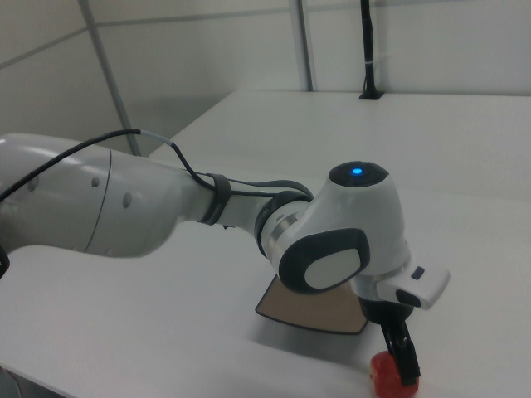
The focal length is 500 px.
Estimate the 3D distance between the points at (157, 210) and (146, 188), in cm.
2.4
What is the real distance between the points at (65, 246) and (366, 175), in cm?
33.5
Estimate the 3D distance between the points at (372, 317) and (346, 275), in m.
0.132
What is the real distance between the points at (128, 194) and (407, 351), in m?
0.428
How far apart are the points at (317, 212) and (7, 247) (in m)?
0.324
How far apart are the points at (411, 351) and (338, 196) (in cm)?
24.9
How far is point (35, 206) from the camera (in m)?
0.452
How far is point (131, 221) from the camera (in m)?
0.482
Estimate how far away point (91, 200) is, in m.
0.466
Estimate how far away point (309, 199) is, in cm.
66.1
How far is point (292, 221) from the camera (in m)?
0.605
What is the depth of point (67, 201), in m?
0.459
